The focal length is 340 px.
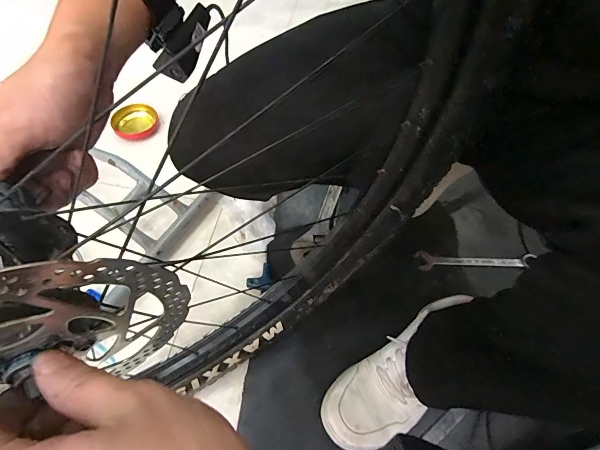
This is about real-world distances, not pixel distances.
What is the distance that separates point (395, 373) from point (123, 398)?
38.0 centimetres

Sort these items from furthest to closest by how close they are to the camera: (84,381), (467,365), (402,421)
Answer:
(402,421) → (467,365) → (84,381)

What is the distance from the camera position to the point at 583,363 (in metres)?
0.324

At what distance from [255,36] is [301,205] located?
0.711 m

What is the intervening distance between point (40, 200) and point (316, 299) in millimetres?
325

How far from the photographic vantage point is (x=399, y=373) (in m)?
0.440

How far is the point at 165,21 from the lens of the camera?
0.950 feet

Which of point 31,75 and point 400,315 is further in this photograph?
point 400,315

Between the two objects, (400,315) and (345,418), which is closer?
(345,418)

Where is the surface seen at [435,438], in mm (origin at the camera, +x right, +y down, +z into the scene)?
(188, 296, 478)

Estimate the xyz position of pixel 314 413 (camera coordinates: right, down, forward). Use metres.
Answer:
(0.021, 0.271, 0.494)

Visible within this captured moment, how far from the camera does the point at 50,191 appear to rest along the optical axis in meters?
0.245

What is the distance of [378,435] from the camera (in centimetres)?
43.9

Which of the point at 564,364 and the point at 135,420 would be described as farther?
the point at 564,364

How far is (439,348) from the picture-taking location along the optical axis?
1.390 feet

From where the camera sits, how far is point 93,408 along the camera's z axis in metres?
0.139

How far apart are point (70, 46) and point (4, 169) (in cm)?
9.1

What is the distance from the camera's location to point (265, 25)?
3.620 ft

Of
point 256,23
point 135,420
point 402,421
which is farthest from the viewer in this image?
point 256,23

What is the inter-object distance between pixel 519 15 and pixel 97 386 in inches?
20.43

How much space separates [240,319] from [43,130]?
322 mm

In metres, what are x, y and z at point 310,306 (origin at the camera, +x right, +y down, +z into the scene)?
(0.015, 0.112, 0.473)

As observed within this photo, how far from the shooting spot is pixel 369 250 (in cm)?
42.6
